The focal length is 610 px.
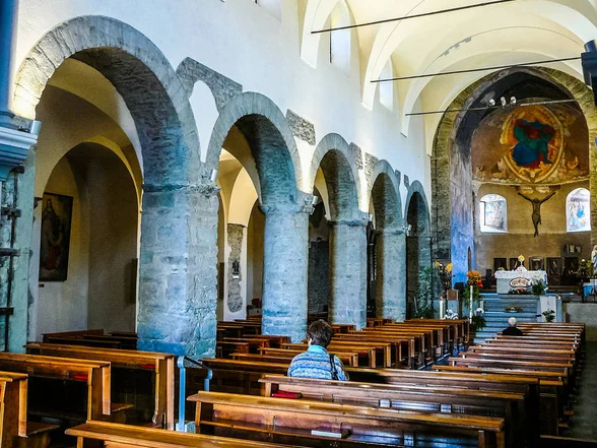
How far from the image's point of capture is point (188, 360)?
5081 millimetres

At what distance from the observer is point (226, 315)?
16357 millimetres

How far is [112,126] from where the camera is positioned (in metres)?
11.4

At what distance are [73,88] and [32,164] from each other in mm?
3623

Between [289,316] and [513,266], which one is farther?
[513,266]

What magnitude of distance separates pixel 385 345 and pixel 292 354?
5.74ft

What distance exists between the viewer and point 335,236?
14.7m

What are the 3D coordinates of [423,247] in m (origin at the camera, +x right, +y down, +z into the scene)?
(4.33, 0.81, 21.11)

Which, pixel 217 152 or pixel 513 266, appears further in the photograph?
pixel 513 266

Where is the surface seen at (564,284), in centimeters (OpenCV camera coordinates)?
(1202, 276, 2769)

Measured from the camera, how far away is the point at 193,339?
26.7ft

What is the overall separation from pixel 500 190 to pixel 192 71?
24.9 metres

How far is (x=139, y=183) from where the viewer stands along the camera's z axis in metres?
13.3

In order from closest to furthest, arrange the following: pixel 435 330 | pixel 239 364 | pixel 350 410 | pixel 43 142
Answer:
pixel 350 410 < pixel 239 364 < pixel 43 142 < pixel 435 330

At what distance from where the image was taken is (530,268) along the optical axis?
28858mm

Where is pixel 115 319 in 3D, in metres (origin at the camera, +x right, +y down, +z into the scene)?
(-4.20, 2.19, 14.01)

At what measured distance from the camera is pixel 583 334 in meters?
13.9

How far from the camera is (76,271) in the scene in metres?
13.8

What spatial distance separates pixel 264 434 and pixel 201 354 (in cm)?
451

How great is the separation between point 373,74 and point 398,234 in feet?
15.9

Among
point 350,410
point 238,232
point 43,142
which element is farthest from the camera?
point 238,232

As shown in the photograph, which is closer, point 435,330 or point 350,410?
point 350,410

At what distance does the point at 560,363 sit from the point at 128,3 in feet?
22.1
